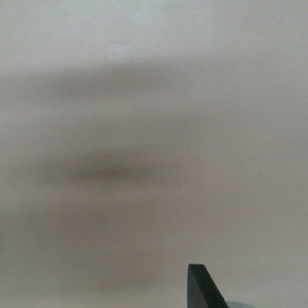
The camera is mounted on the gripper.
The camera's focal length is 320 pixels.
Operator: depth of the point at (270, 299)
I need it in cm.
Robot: 44.3 centimeters.
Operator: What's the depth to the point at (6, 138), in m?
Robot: 0.331 meters.
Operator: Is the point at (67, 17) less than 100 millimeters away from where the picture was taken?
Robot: Nope.
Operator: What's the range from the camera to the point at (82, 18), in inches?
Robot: 11.9 inches.
